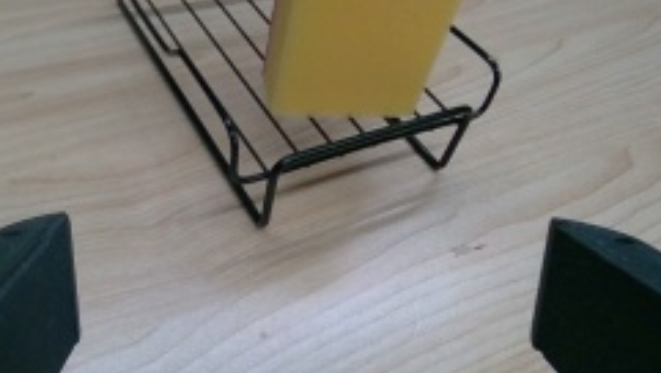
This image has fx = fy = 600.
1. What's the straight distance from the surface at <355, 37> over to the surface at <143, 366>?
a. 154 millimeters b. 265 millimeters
a. 154 millimeters
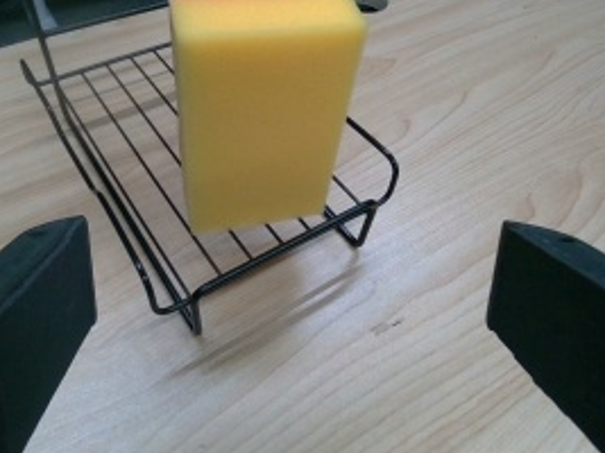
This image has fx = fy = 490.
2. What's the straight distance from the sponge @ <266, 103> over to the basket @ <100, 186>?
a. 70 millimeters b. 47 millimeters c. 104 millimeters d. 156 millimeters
d. 156 millimeters
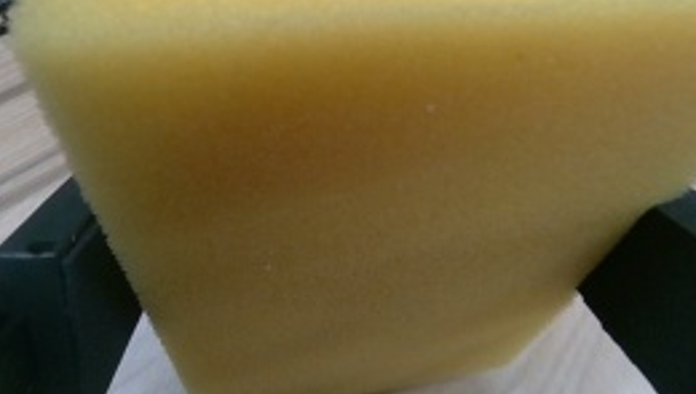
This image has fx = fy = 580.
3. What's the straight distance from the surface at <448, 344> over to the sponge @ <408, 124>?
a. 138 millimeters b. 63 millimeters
b. 63 millimeters
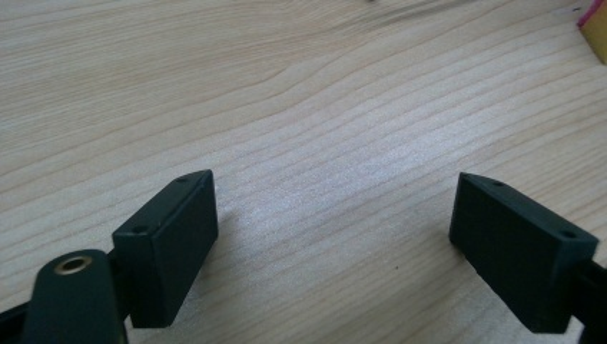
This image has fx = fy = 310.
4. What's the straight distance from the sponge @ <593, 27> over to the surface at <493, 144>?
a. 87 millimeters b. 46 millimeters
a. 87 millimeters
